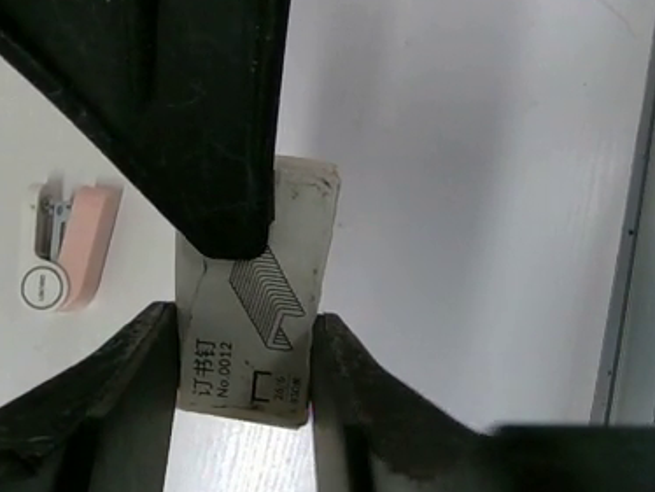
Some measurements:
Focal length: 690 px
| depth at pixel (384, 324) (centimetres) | 34.5 |
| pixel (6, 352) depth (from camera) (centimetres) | 34.4 |
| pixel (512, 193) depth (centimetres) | 35.1 |
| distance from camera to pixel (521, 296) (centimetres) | 34.7 |
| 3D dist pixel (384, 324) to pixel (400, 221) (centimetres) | 5.2 |
